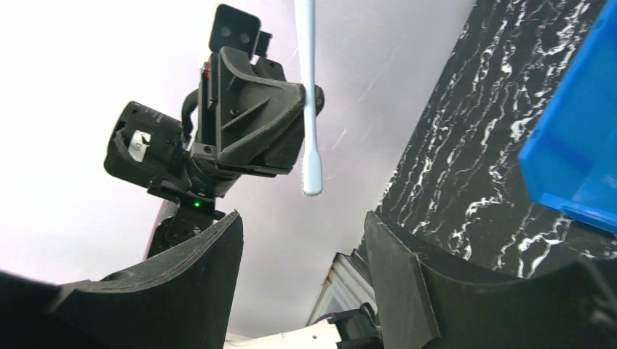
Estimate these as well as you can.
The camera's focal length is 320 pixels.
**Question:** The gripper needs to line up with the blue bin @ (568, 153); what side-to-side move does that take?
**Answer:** Looks like 32.5 cm to the right.

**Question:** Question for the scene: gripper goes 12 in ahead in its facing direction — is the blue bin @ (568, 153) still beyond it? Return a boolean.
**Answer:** false

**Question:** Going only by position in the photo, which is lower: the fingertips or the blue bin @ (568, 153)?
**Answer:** The fingertips are lower in the photo.

